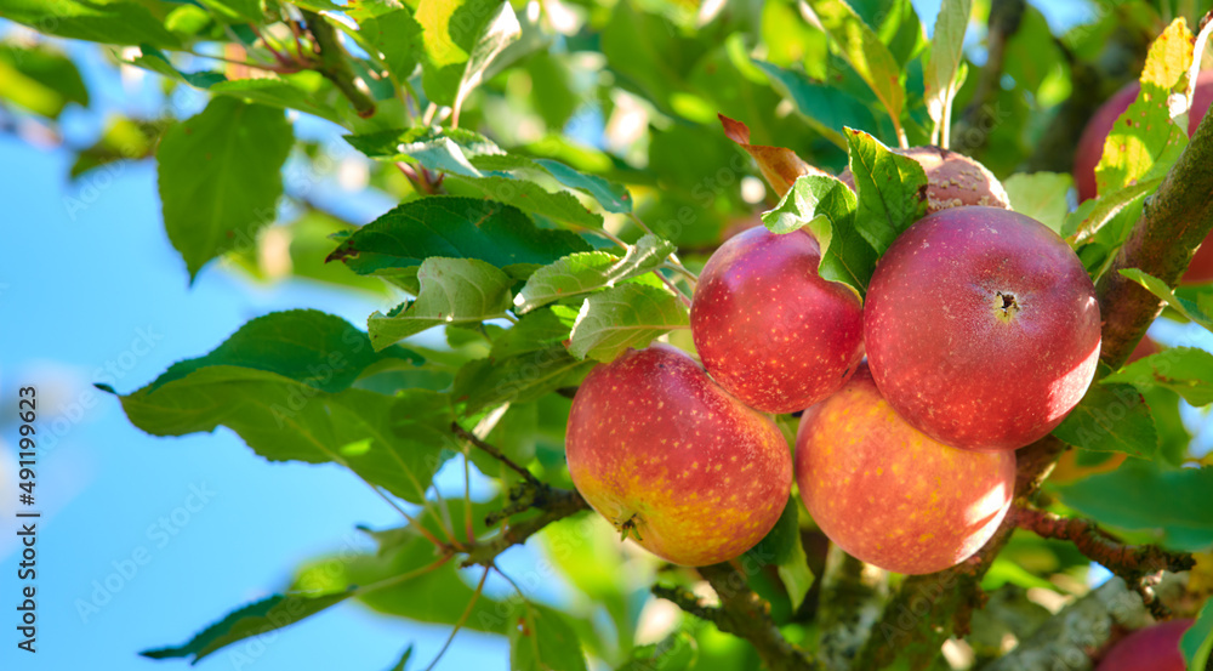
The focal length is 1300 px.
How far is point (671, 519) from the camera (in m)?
0.385
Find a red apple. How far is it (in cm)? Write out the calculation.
Location: (983, 327)
Edges: (932, 215), (1031, 441)
Size in the image = √((1031 - 932)² + (441 - 215)²) = 247 px
True size ≈ 6.5 cm
Depth = focal length · true size / size in the image = 1300 · 6.5 / 247 = 34.2 cm
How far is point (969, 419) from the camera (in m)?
0.345
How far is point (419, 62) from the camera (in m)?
0.456
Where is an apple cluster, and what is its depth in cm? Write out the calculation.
Location: (854, 388)
Edges: (581, 490), (1094, 294)
Size in the image = √((1094 - 581)² + (490 - 294)²) = 549 px
True size ≈ 15.6 cm
Depth = focal length · true size / size in the image = 1300 · 15.6 / 549 = 36.9 cm
